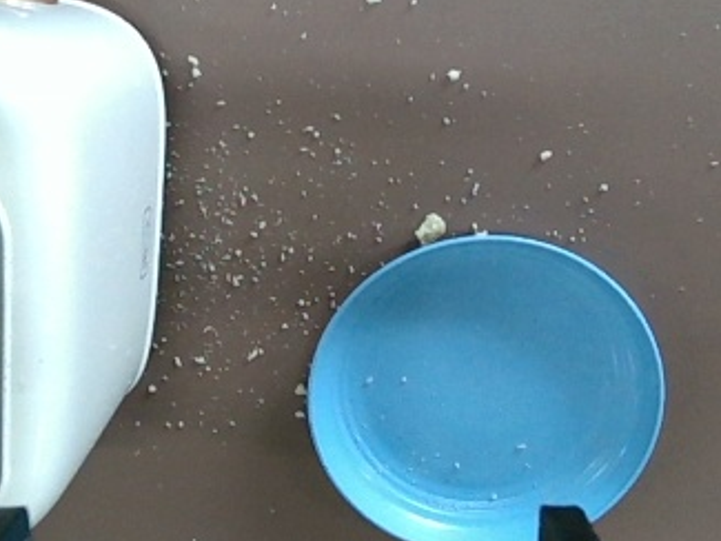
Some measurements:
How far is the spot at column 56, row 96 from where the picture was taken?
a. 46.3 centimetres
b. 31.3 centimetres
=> b
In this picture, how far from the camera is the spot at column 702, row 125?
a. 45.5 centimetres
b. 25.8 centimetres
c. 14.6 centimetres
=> a
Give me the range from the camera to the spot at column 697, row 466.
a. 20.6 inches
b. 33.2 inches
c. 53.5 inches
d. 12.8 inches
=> a
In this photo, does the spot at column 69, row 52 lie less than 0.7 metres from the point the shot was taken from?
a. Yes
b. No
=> a
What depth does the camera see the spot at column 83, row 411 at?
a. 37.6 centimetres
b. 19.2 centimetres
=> a
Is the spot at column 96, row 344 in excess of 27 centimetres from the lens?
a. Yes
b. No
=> a
